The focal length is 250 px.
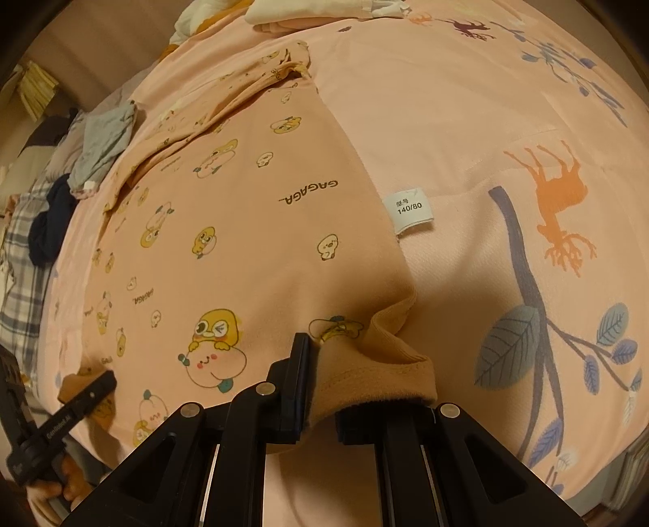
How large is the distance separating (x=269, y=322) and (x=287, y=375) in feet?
0.122

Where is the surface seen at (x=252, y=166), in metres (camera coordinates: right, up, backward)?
(-0.051, 0.080, -0.159)

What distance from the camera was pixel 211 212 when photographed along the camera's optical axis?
159mm

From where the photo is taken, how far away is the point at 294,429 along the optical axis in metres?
0.064

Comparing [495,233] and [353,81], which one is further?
[353,81]

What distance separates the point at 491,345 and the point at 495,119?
14.0cm

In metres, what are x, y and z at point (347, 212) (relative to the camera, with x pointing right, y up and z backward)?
(0.011, 0.032, -0.117)

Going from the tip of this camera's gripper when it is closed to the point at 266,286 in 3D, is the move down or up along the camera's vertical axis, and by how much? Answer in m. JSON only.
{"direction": "up", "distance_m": 0.033}

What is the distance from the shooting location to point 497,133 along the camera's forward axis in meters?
0.106

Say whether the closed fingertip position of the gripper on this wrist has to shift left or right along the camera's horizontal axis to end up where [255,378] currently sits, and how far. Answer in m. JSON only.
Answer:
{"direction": "left", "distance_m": 0.034}

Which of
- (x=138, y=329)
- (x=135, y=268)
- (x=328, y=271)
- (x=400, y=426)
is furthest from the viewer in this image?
(x=135, y=268)

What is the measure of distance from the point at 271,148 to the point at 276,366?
144mm

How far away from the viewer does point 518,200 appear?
0.092 m

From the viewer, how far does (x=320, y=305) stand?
0.349 feet

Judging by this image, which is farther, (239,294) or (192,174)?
(192,174)

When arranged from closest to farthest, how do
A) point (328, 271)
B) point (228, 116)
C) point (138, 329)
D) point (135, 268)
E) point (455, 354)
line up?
1. point (455, 354)
2. point (328, 271)
3. point (138, 329)
4. point (135, 268)
5. point (228, 116)

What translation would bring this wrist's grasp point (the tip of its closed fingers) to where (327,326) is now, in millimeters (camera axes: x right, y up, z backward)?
(0, 17, 26)

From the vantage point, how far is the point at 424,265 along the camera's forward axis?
4.07 inches

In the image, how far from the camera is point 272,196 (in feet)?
0.459

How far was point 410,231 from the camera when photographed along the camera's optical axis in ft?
0.364

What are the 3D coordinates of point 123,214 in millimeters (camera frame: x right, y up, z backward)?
(-257, 83, -236)

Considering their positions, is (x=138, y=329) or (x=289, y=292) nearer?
(x=289, y=292)

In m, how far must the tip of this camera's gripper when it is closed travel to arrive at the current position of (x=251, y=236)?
0.074

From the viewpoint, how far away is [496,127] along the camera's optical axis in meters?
0.108

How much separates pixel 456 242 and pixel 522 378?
6.8cm

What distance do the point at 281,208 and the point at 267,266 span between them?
0.114 ft

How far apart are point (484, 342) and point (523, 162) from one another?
102 mm
